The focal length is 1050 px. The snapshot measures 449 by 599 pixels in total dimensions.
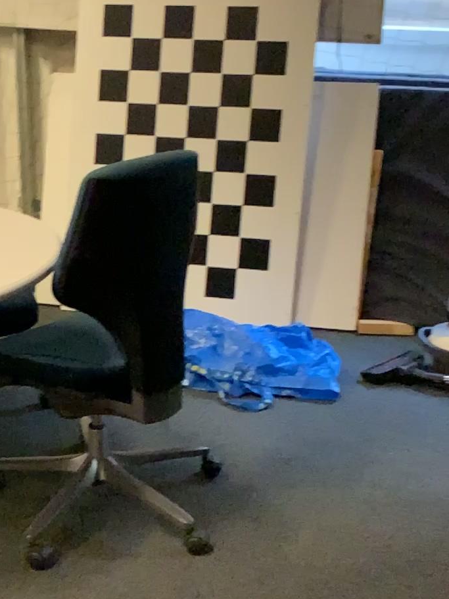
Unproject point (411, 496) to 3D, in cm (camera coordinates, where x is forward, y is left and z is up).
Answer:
(288, -51, -54)

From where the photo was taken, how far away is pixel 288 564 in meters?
2.54

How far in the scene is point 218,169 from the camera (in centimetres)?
397

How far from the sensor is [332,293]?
4.03 meters

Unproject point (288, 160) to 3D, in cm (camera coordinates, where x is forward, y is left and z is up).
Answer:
(398, -24, 52)

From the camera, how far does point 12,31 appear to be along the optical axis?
4298mm

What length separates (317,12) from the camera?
3.85 m

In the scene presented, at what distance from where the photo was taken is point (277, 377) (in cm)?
345

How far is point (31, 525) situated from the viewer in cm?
263

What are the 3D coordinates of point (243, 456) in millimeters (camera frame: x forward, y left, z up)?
(3059, -55, -458)

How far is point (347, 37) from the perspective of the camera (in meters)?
3.90

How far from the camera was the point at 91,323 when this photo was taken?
266 cm
